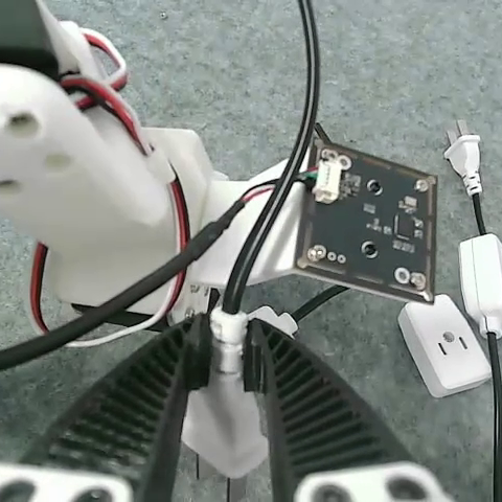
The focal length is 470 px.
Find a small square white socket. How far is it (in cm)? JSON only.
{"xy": [443, 359], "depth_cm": 24.2}
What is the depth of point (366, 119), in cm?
33.9
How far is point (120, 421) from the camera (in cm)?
8.8
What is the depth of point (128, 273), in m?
0.145
